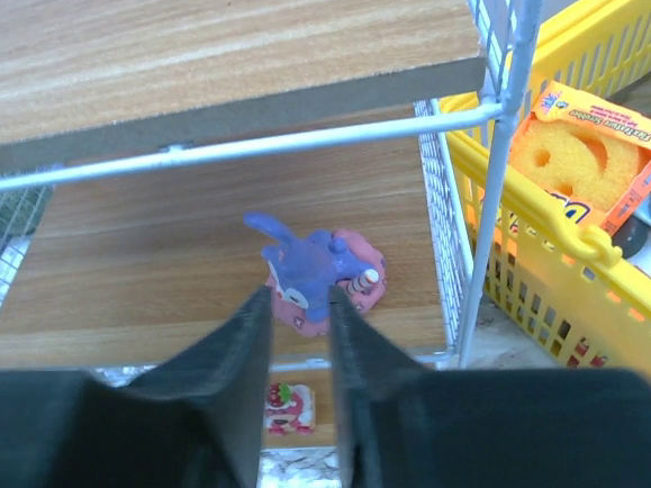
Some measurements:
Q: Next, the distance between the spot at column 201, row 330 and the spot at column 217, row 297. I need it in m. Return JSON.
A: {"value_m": 0.021}
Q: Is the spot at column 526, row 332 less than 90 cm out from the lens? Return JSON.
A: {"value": true}
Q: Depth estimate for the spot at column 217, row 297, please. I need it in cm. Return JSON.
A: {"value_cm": 26.0}
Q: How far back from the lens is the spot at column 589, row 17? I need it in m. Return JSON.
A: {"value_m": 0.353}
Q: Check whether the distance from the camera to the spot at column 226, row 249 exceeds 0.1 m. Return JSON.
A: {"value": true}
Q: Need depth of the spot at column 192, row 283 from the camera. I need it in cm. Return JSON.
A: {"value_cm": 27.0}
